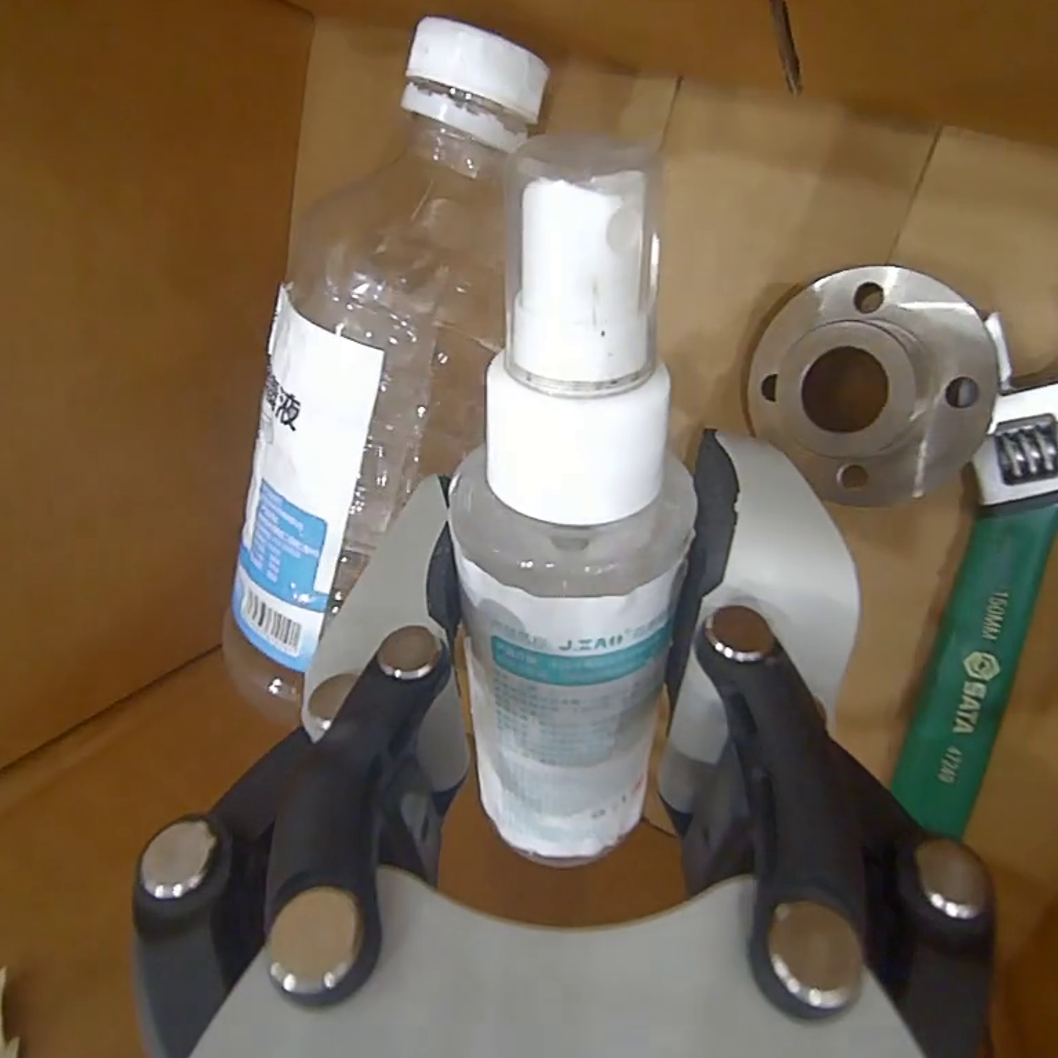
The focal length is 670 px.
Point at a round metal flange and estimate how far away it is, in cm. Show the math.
Position in the image: (866, 385)
Endpoints: (789, 299), (965, 464)
Size in the image = sqrt((965 - 789)^2 + (464 - 299)^2) = 241 px
True size ≈ 5.8 cm
Depth = focal length * true size / size in the image = 670 * 5.8 / 241 = 16.1 cm
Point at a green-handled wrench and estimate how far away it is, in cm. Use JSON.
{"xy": [999, 589], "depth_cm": 15.9}
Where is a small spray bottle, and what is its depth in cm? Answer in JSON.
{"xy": [567, 563], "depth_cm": 9.5}
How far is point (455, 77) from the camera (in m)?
0.142
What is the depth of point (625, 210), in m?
0.076
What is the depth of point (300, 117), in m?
0.202
